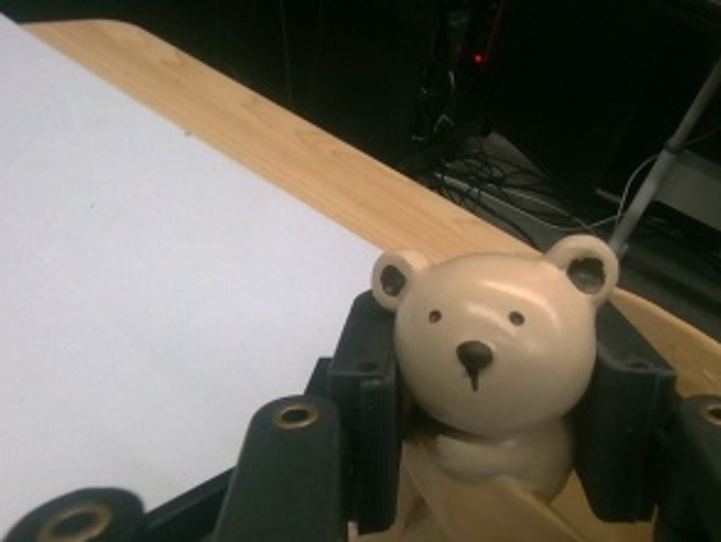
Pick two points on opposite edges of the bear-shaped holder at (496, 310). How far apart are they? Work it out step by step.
True span ~ 2.9 cm
Edge pixels: (447, 469), (500, 255)
Span in the image = sqrt((500 - 447)**2 + (469 - 255)**2) = 220 px
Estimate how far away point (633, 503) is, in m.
0.073
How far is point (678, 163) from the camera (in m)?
1.403
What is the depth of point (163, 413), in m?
0.156
